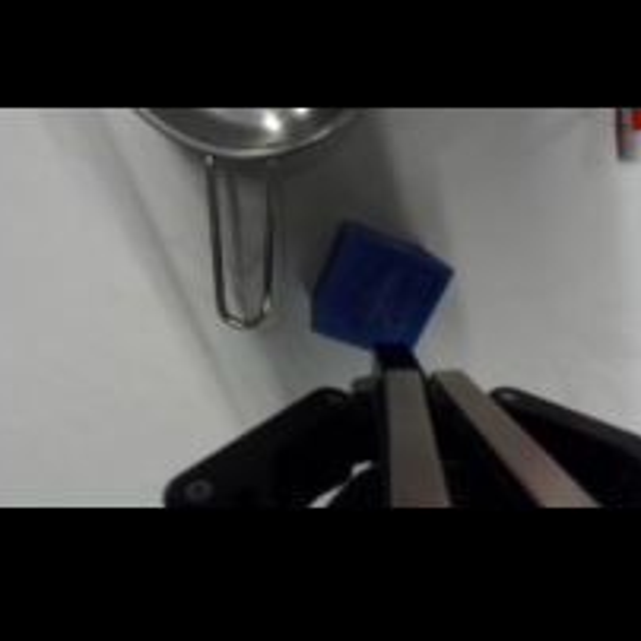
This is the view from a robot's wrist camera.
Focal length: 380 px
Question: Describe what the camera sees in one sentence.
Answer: A gripper is reaching toward a blue block on a white surface, with a shiny metal item with a wire loop handle beside it and a bit of something red at the right edge.

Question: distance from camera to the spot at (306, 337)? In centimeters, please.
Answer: 25.5 cm

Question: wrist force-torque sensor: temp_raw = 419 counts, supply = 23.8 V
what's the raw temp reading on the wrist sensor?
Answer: The raw temp reading is 419 counts.

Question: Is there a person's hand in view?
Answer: No, no hand visible.

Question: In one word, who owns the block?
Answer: Unknown

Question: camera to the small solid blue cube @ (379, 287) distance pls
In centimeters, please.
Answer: 19.5 cm

